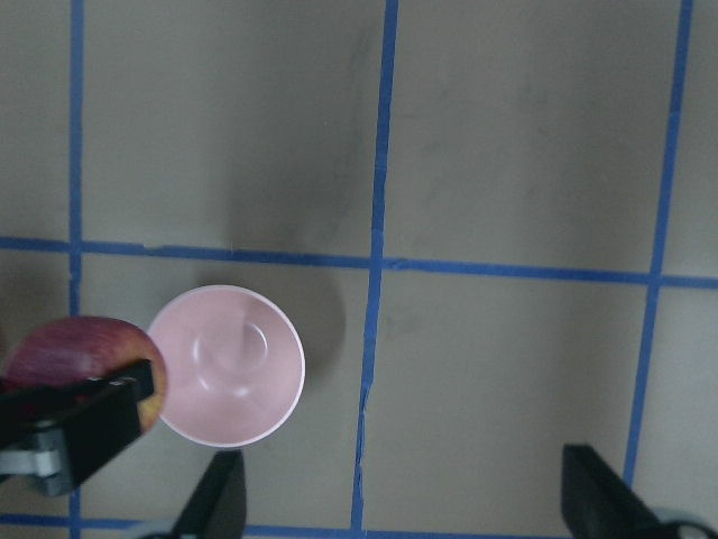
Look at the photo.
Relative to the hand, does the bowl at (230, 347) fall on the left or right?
left
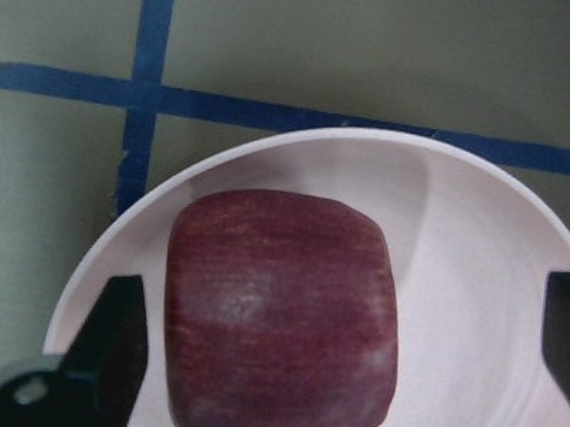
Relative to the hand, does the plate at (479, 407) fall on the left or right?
right
